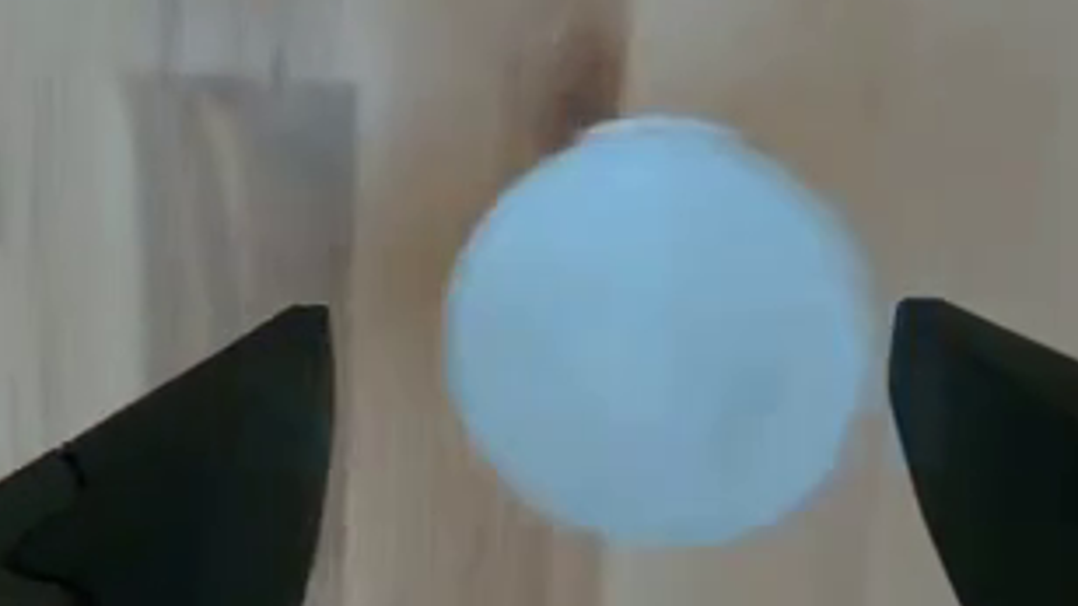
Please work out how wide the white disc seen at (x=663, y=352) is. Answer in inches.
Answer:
Roughly 1.8 inches.
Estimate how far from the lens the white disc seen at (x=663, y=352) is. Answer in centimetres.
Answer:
Roughly 12.0 centimetres.
